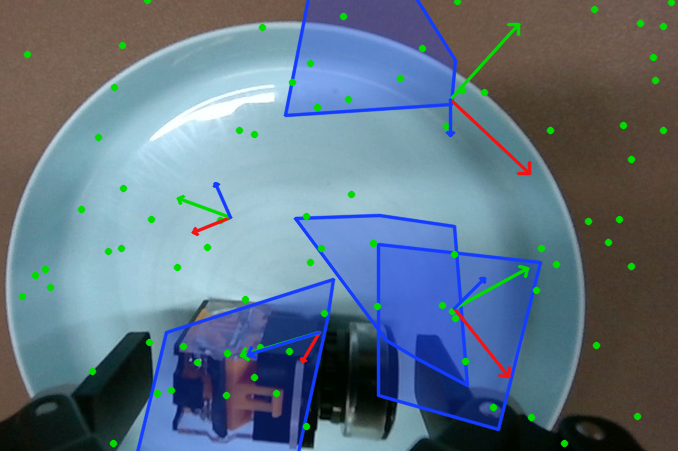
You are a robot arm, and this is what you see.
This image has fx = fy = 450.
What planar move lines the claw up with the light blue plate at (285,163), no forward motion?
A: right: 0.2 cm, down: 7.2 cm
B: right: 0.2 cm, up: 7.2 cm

B

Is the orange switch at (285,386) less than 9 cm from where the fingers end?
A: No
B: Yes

B

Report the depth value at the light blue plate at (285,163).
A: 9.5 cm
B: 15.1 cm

B

